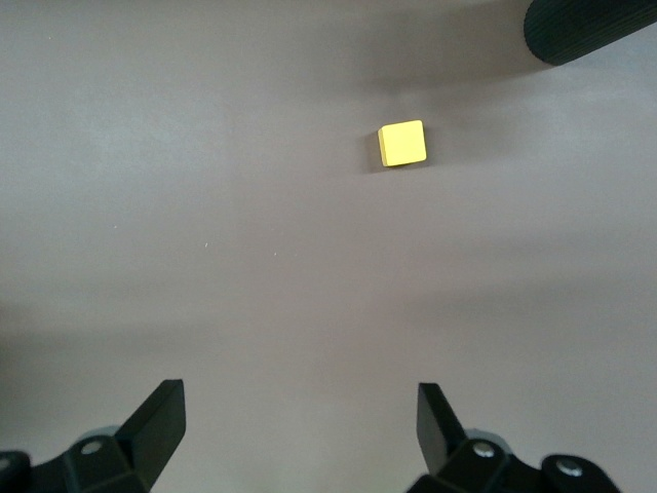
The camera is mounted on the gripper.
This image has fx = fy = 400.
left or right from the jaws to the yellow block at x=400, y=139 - right
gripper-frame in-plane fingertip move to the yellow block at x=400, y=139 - right by 0.10 m; up by 0.16 m
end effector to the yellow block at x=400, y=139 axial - 0.35 m
